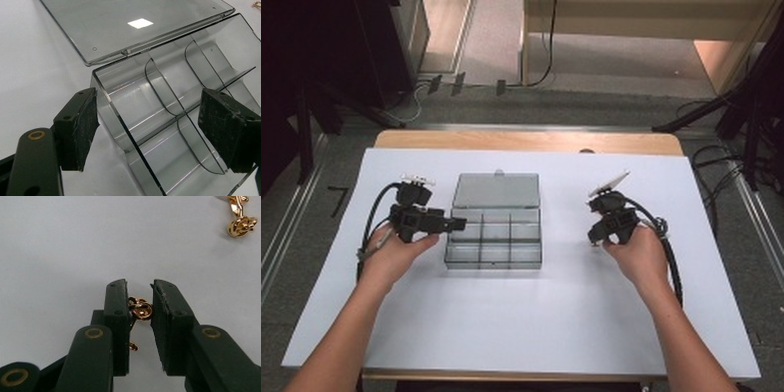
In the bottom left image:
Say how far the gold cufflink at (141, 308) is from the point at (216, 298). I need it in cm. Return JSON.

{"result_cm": 5.1}

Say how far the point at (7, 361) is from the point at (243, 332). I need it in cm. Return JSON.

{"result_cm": 13.6}

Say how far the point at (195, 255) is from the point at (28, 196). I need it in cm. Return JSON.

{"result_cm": 10.2}

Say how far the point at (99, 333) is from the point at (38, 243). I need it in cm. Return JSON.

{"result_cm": 8.2}

